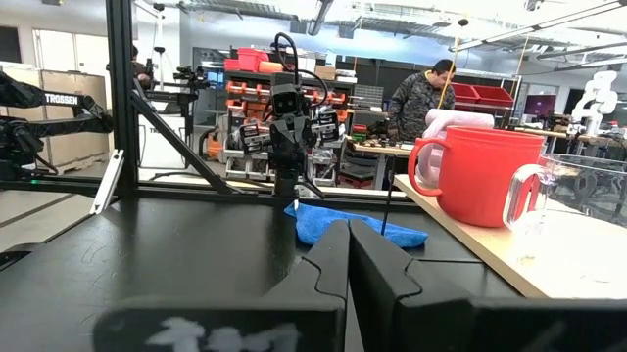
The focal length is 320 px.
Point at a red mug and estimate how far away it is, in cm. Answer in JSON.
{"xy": [486, 152], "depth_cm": 29.1}
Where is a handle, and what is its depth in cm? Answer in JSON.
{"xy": [527, 170], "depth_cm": 21.2}
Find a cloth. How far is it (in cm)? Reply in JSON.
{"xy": [314, 216], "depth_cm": 67.1}
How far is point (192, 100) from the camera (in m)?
3.352
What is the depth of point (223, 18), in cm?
463.0
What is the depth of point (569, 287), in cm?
22.3
